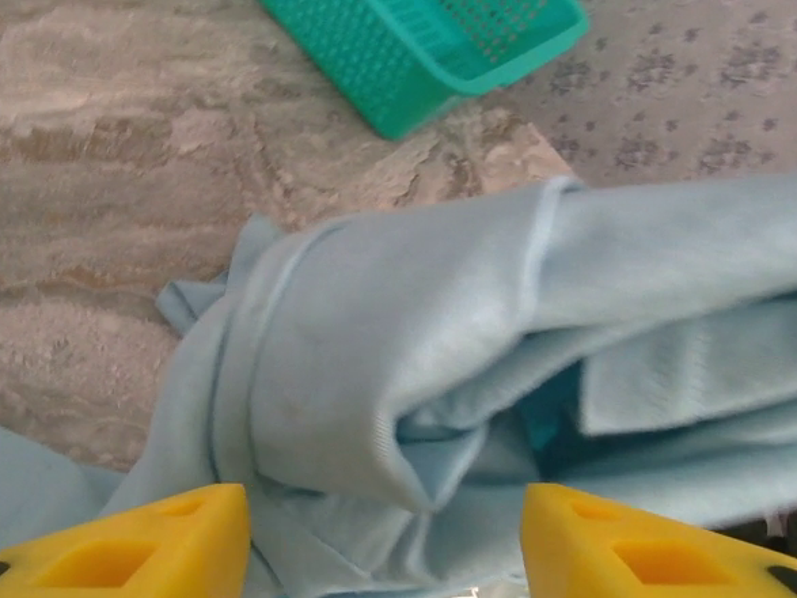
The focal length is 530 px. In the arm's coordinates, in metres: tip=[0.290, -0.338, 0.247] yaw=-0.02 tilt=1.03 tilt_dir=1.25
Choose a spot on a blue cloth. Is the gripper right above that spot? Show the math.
Blue cloth: pixel (384, 370)
Spot straight below the gripper: (335, 530)
Error right in the image ≈ -0.007 m (measured in the arm's xy plane; from this camera angle, the point appears right of the landing spot)
Error up in the image ≈ 0.019 m
Image right, in the arm's axes = (cos(yaw), sin(yaw)) = (cos(-0.02), sin(-0.02)) = (1.000, -0.020)
Image up, in the arm's axes = (-sin(yaw), cos(yaw)) = (0.020, 1.000)
Move = error right × image right + error up × image up = -0.007 × (1.000, -0.020) + 0.019 × (0.020, 1.000) = (-0.007, 0.019) m
Goal = tip + move = (0.290, -0.338) + (-0.007, 0.019) = (0.283, -0.319) m
Length of the move = √((-0.007)² + 0.019²) = 0.02025 m
Lined up (within 0.02 m)? 0.02025 ≥ 0.02, so no
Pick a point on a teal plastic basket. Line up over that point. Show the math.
Teal plastic basket: pixel (408, 50)
Spot straight below the gripper: (335, 530)
Error right in the image ≈ 0.074 m
Error up in the image ≈ 0.327 m
Image right, in the arm's axes = (cos(yaw), sin(yaw)) = (cos(-0.02), sin(-0.02)) = (1.000, -0.020)
Image up, in the arm's axes = (-sin(yaw), cos(yaw)) = (0.020, 1.000)
Move = error right × image right + error up × image up = 0.074 × (1.000, -0.020) + 0.327 × (0.020, 1.000) = (0.081, 0.326) m
Goal = tip + move = (0.290, -0.338) + (0.081, 0.326) = (0.371, -0.012) m
Length of the move = √(0.081² + 0.326²) = 0.336 m
Lined up before moving (within 0.02 m)? 0.336 ≥ 0.02, so no
